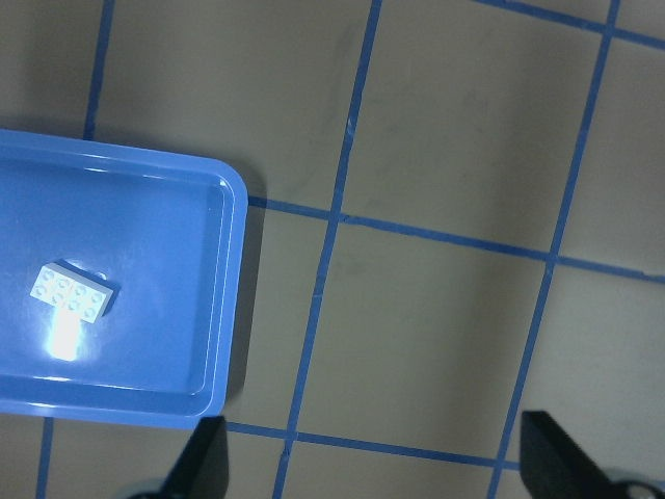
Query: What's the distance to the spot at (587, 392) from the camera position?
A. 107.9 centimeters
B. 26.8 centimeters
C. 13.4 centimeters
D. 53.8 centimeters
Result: D.
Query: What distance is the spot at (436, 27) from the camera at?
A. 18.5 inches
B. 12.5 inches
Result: A.
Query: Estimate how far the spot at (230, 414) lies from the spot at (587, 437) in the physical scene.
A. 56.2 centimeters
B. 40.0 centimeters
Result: B.
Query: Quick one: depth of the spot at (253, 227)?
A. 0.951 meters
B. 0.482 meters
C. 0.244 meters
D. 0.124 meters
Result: B.
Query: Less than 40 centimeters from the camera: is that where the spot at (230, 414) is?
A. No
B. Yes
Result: A.
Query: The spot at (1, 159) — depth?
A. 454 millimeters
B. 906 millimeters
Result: A.
